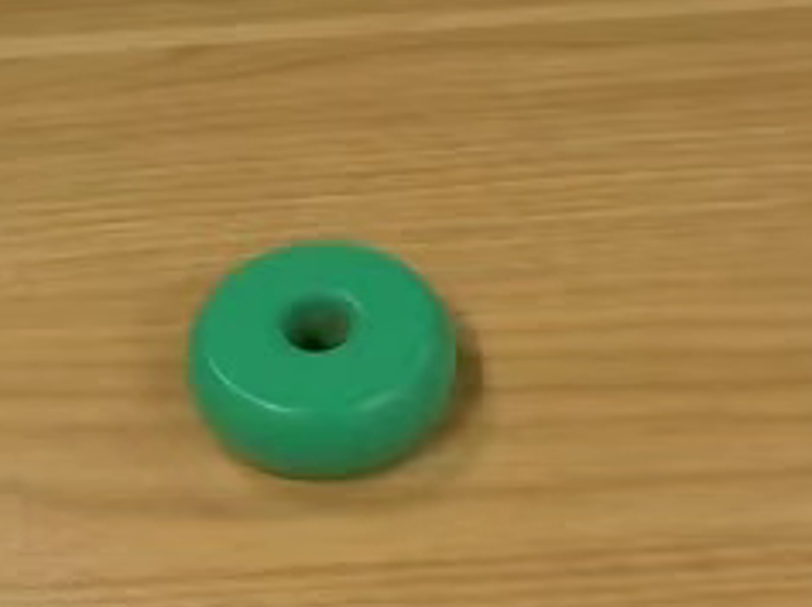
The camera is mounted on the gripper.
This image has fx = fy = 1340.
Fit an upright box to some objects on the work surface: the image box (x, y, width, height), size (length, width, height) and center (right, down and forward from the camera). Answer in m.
1. dark green ring: [188, 243, 268, 234], [0.055, 0.050, 0.021], [-0.017, 0.015, 0.292] m

